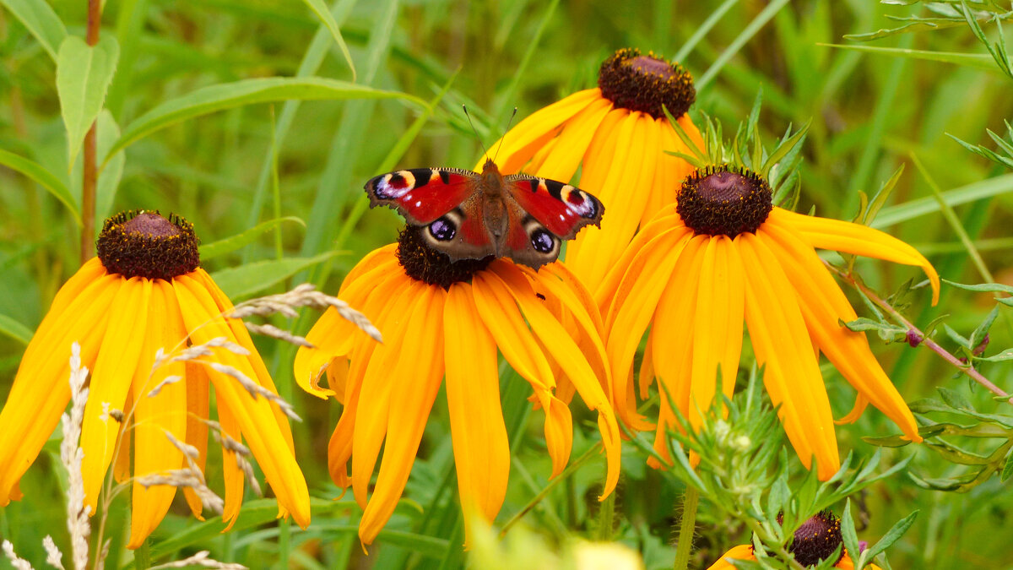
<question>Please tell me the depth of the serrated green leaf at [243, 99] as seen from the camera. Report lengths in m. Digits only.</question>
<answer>0.380</answer>
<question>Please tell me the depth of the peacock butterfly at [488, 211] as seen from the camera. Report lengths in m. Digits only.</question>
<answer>0.338</answer>
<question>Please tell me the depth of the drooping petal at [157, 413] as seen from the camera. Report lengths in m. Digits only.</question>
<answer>0.307</answer>
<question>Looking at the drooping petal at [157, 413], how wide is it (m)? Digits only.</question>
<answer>0.010</answer>
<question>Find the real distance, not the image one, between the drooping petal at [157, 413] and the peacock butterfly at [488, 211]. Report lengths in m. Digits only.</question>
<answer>0.083</answer>
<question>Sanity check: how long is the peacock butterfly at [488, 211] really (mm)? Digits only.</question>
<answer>52</answer>
